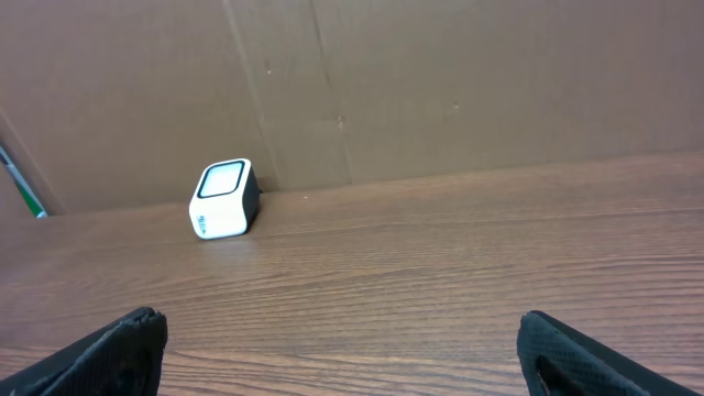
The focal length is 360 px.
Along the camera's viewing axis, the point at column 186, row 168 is 74.3 centimetres out.
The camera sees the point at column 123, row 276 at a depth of 52.3 centimetres.
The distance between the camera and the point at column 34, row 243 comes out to 71.6 centimetres.
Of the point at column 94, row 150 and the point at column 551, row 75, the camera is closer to the point at column 551, row 75.
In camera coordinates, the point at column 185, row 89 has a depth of 65.5 centimetres.
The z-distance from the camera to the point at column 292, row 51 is 58.0 centimetres.
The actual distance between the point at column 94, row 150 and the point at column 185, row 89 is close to 30.5 centimetres.
